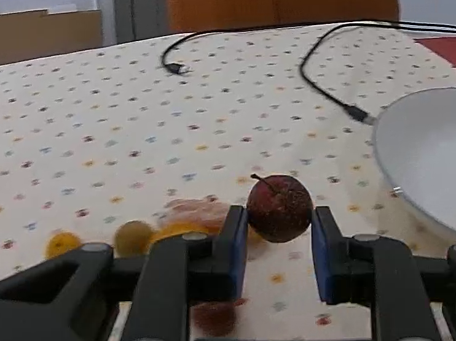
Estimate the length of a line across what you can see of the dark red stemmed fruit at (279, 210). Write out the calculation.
Actual size ≈ 2.3 cm
Endpoints: (279, 175), (279, 243)
Apparent size = 243 - 175 = 68 px
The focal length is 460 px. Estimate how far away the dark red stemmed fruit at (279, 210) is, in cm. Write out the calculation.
Depth = focal length · actual size / apparent size = 460 · 2.3 / 68 = 15.6 cm
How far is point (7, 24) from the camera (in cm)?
142.0
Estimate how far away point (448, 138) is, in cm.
36.1
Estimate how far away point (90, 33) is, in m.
1.555
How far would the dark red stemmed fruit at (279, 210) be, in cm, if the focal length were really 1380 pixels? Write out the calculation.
Depth = focal length · actual size / apparent size = 1380 · 2.3 / 68 = 46.7 cm
